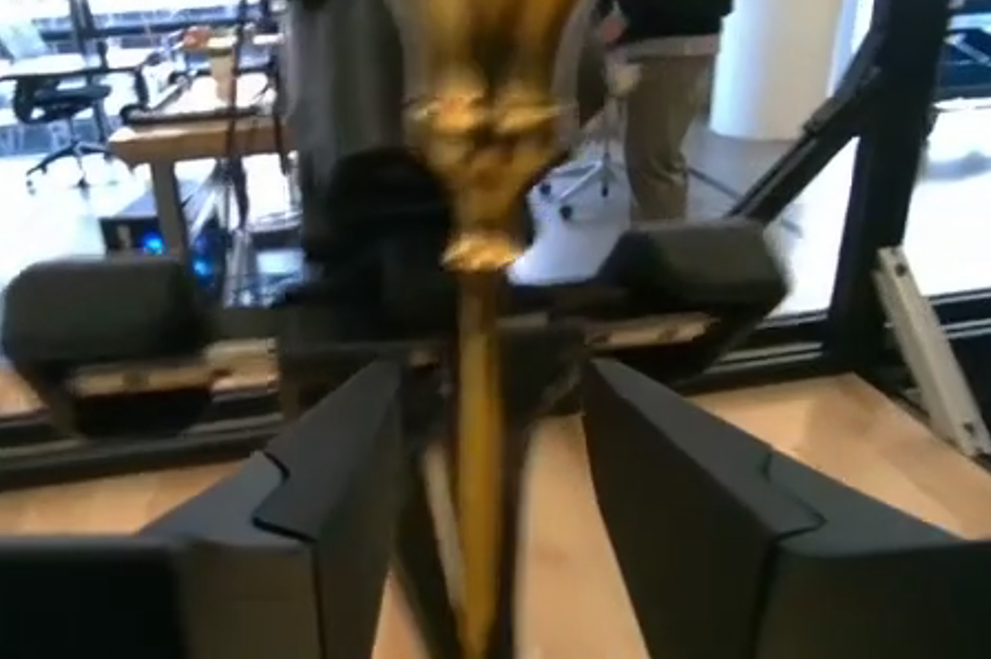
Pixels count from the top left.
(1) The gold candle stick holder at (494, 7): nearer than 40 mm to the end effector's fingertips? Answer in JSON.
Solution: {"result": false}
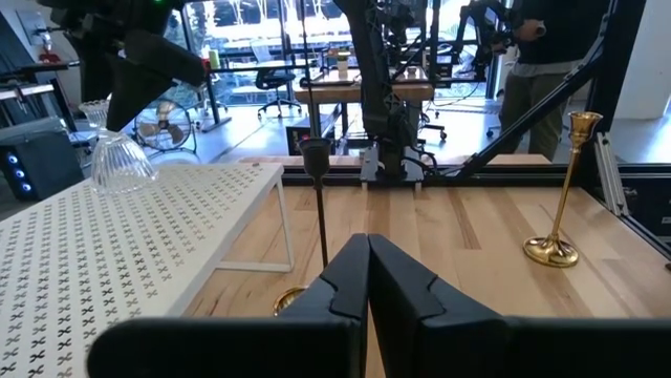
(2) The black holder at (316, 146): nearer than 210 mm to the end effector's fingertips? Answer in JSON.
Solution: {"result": false}
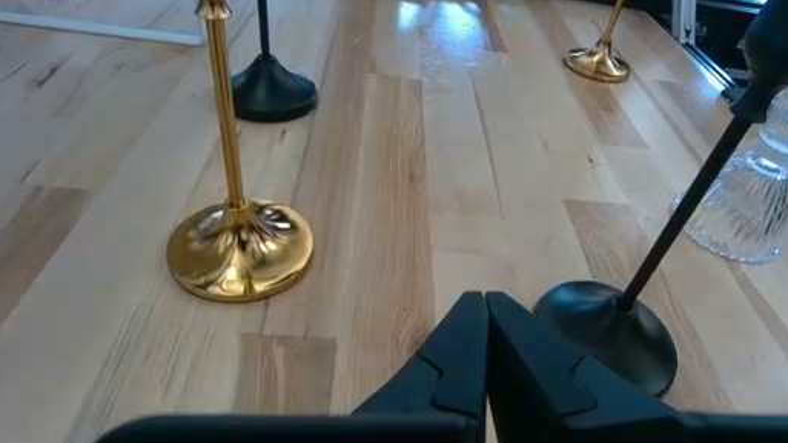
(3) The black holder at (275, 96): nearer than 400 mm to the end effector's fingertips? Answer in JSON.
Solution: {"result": true}
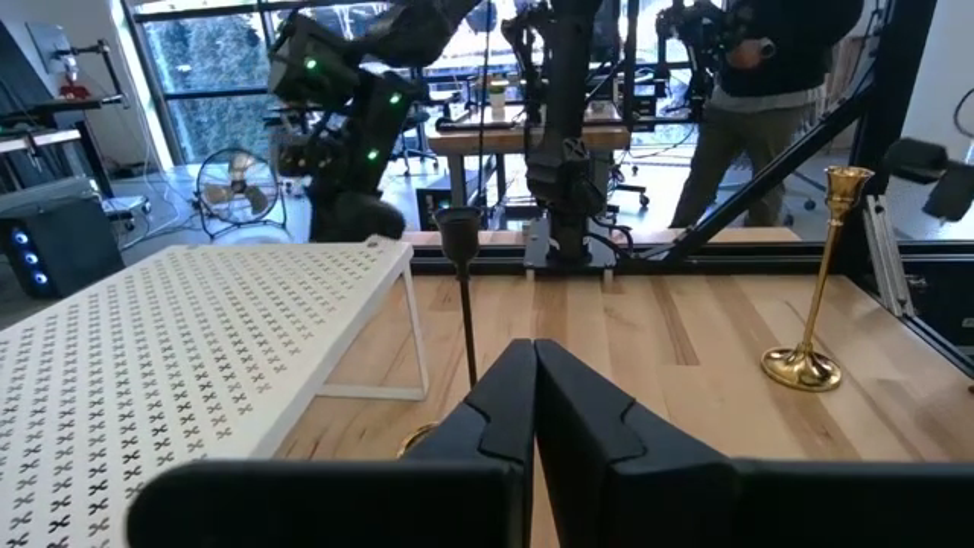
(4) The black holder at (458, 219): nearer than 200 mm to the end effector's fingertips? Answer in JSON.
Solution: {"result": false}
